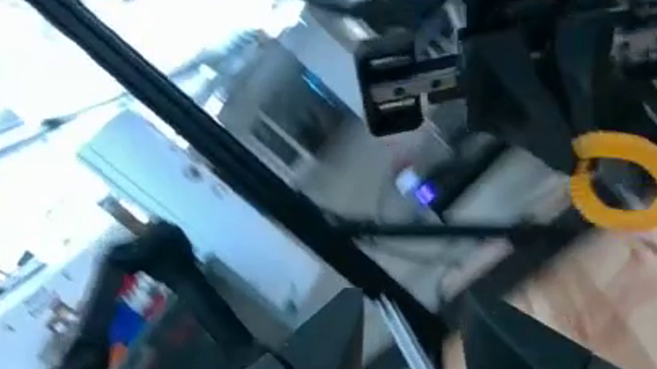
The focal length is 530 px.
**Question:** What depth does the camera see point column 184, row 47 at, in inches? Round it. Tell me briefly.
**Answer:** From the lens, point column 184, row 47 is about 165 inches away.

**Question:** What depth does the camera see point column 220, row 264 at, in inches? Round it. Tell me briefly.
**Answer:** From the lens, point column 220, row 264 is about 67 inches away.

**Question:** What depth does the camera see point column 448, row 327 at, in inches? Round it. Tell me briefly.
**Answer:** From the lens, point column 448, row 327 is about 28 inches away.

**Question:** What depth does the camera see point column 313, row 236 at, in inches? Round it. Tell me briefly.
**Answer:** From the lens, point column 313, row 236 is about 27 inches away.

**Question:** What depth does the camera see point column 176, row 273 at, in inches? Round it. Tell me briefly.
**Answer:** From the lens, point column 176, row 273 is about 30 inches away.

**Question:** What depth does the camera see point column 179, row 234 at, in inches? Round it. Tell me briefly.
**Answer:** From the lens, point column 179, row 234 is about 31 inches away.

